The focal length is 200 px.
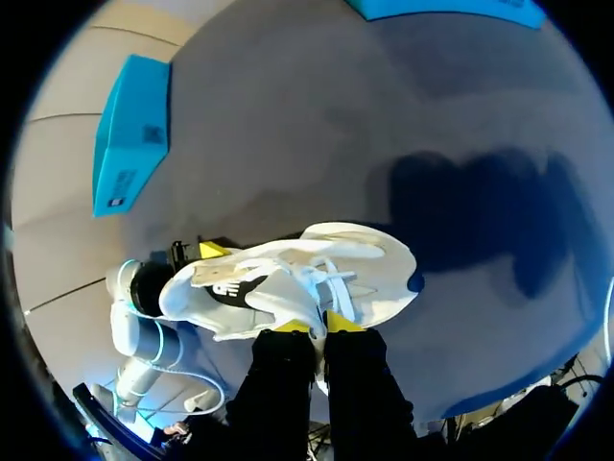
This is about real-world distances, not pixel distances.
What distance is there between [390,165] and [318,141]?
3.15 inches

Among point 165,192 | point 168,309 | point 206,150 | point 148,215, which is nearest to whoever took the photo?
point 168,309

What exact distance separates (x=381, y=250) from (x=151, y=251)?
21.41 inches

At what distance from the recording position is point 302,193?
0.215m

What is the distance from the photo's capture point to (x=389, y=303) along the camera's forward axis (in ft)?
0.443

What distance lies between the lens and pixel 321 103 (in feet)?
0.613

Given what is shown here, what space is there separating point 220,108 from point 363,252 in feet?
0.945

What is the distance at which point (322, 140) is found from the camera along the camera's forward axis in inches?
7.72

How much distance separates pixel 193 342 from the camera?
402 millimetres

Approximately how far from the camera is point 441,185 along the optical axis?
0.542 feet

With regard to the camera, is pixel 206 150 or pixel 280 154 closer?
pixel 280 154

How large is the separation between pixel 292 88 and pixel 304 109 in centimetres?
3.8

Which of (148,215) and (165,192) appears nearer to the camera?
(165,192)

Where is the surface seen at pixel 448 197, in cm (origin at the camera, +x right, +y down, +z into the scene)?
(12.4, -3.8, 16.5)

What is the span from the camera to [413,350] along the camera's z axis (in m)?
0.205

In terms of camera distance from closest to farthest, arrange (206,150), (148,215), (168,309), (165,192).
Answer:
1. (168,309)
2. (206,150)
3. (165,192)
4. (148,215)

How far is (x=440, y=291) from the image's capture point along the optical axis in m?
0.183

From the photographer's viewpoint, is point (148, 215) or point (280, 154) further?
point (148, 215)

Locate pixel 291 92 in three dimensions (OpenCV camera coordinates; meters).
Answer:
(-0.035, -0.171, 0.195)

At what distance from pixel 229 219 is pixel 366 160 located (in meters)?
0.193

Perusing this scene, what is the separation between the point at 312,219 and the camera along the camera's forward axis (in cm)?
21.8

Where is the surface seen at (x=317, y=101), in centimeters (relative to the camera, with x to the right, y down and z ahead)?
(-0.4, -14.9, 18.8)

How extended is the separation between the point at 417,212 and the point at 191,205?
12.98 inches
